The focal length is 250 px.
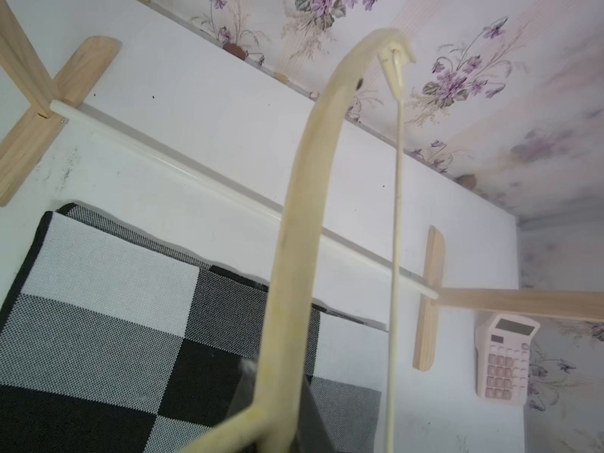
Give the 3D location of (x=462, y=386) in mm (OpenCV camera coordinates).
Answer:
(264, 251, 460)

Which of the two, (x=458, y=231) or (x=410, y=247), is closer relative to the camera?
(x=410, y=247)

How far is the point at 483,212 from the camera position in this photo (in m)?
0.585

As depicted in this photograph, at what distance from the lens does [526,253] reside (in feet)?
2.236

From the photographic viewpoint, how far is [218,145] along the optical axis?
345mm

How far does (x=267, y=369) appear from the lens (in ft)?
0.214

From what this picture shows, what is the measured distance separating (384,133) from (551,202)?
1.368ft

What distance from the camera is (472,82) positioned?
1.353ft

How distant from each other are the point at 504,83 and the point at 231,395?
0.548m

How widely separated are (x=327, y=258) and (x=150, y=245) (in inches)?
9.57

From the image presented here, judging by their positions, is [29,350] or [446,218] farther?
[446,218]

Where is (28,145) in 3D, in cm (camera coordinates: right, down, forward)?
(-29.1, -8.0, 23.7)

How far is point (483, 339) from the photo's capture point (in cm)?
48.1

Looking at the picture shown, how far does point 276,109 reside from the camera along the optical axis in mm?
402

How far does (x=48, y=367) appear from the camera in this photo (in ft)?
0.714

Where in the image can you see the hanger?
(304, 196)

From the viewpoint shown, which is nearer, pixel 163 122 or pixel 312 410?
pixel 312 410

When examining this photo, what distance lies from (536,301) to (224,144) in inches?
17.06
